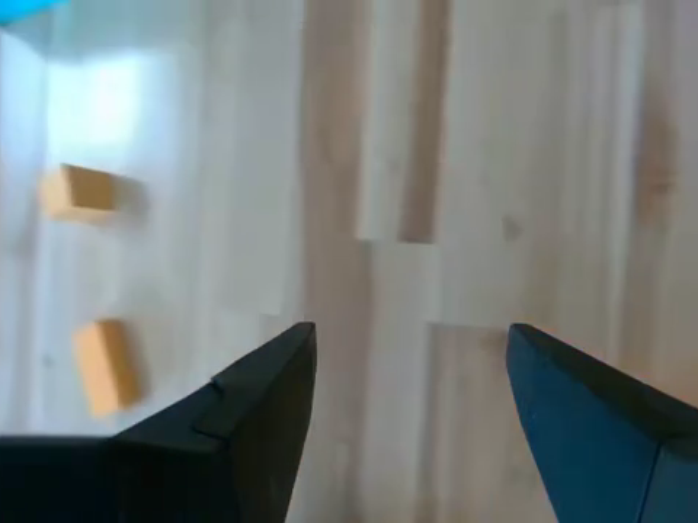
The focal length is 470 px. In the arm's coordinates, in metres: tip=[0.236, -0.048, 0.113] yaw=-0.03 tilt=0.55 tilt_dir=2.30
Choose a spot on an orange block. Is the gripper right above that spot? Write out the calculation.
Orange block: pixel (101, 340)
Going straight down, the gripper lands at: (502, 314)
Error right in the picture ≈ -0.259 m
Error up in the picture ≈ -0.023 m
Picture right, in the arm's axes = (cos(yaw), sin(yaw)) = (cos(-0.03), sin(-0.03)) = (1.000, -0.030)
Picture up, in the arm's axes = (-sin(yaw), cos(yaw)) = (0.030, 1.000)
Move = error right * picture right + error up * picture up = -0.259 * (1.000, -0.030) + (-0.023) * (0.030, 1.000) = (-0.260, -0.015) m
New position = tip + move = (0.236, -0.048) + (-0.260, -0.015) = (-0.024, -0.063) m
Length of the move = sqrt((-0.260)^2 + (-0.015)^2) = 0.260 m
Lined up (within 0.02 m)? 0.260 >= 0.02, so no
